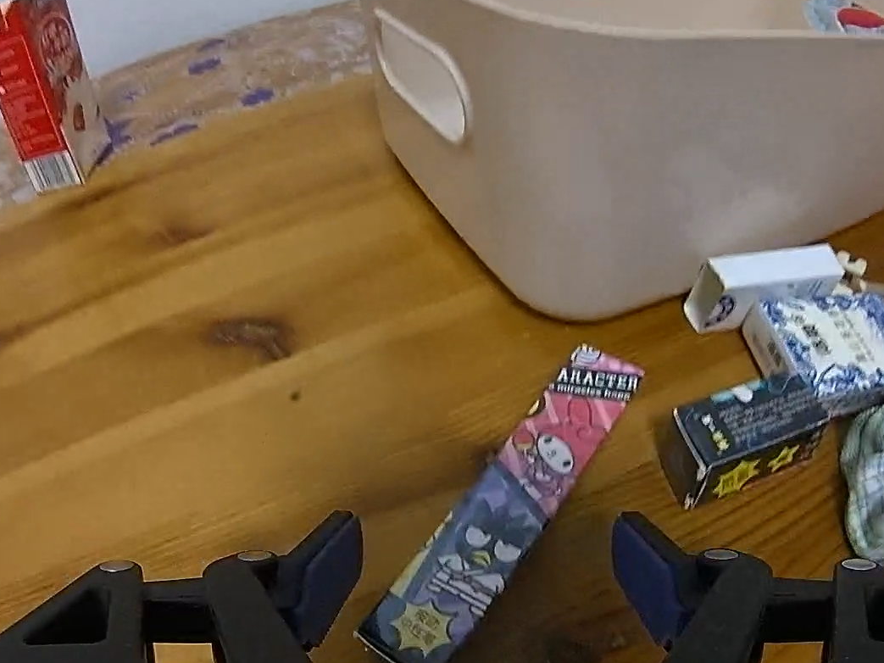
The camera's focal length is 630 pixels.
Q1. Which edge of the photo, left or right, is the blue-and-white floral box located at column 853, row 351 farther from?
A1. left

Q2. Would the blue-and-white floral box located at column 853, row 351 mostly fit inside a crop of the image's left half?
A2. no

